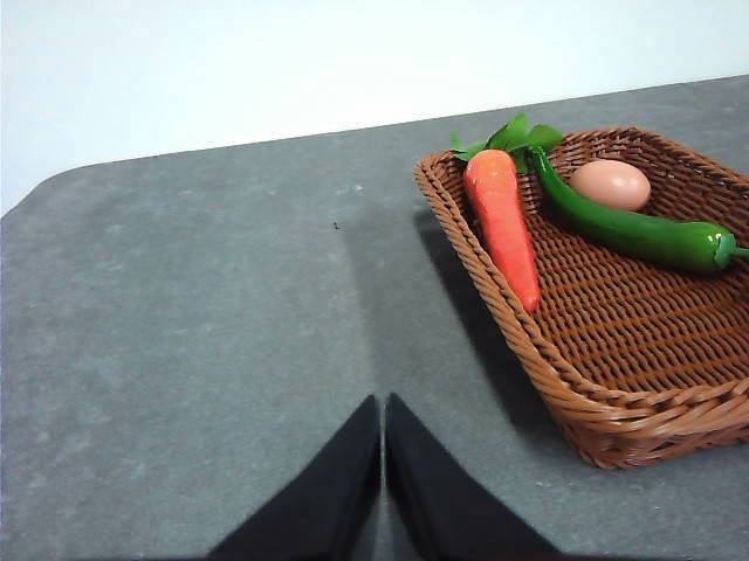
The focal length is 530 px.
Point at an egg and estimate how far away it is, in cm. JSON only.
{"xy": [614, 184], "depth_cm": 39.4}
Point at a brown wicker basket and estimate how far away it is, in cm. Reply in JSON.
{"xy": [633, 347], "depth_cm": 29.3}
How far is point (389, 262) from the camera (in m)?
0.421
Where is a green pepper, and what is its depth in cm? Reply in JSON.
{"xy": [685, 246], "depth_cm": 32.5}
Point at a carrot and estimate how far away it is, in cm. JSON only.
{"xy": [489, 178], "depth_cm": 37.7}
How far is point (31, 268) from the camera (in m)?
0.471
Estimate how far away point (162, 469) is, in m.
0.270
